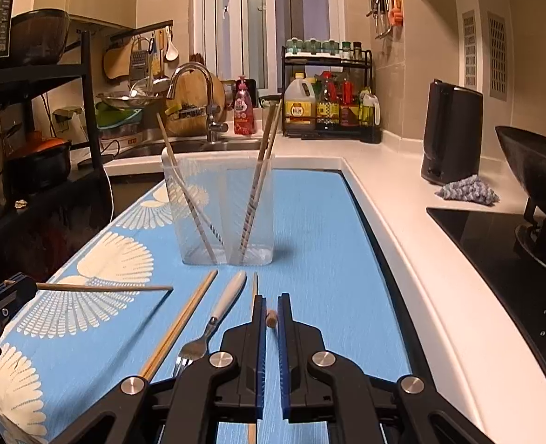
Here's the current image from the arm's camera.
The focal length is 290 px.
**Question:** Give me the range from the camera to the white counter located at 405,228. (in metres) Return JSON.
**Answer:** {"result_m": 0.40}

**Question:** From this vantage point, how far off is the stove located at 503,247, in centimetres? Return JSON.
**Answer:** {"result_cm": 33}

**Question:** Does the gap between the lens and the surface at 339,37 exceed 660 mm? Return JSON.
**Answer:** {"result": true}

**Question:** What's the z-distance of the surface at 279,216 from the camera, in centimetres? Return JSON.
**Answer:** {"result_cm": 56}

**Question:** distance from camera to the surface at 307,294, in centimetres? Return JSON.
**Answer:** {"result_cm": 35}

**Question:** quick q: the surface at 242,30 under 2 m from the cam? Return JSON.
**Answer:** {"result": true}

